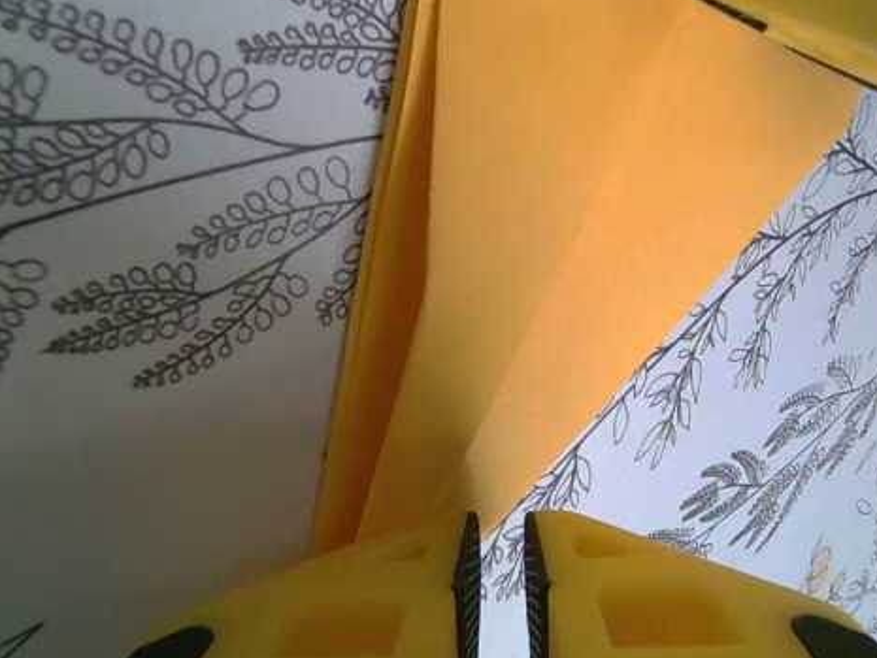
### Gripper-to-orange-yellow paper located at 608,131 alignment offset, please. Answer in inches. Answer in JSON. Positive means right and down.
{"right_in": 1, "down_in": -2}

### In the direction the gripper is pointing, how far off is the orange-yellow paper located at 608,131? Answer in inches. Answer in JSON.
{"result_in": 1}

